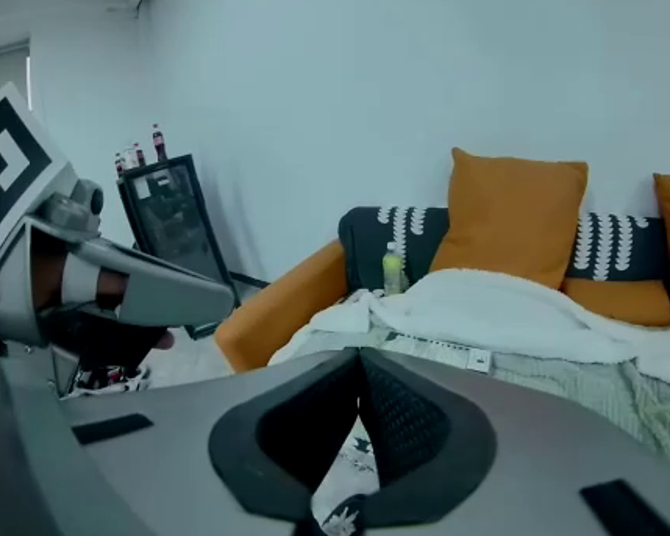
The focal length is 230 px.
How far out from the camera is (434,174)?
691 mm

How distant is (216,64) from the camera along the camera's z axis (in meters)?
0.996

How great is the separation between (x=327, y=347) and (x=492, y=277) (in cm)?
45.0

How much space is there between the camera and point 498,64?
1.367ft

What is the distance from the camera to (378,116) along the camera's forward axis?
0.695 meters

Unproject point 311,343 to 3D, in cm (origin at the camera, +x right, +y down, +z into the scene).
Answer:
(-6.7, 21.1, 66.5)

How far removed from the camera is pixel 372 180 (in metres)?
0.831

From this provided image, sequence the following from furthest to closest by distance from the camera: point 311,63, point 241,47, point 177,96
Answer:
point 177,96 > point 241,47 > point 311,63

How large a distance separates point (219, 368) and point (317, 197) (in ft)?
3.401

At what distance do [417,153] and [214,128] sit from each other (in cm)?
125.4

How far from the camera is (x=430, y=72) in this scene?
1.752 feet

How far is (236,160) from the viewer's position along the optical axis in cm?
123.6

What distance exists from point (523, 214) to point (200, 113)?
1.792 m

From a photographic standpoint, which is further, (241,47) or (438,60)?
(241,47)

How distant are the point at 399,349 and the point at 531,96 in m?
0.768

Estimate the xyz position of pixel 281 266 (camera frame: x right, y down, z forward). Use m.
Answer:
(-0.324, -0.006, 1.443)

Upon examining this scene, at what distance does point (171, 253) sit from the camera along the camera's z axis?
121.4cm

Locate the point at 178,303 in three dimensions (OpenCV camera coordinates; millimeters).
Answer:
(-81, 21, 115)

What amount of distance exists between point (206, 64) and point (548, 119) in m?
1.729

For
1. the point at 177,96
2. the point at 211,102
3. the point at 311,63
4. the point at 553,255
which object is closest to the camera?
the point at 553,255

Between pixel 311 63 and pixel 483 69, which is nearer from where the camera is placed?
pixel 483 69

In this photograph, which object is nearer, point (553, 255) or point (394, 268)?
point (553, 255)

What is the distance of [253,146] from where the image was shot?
1104 mm
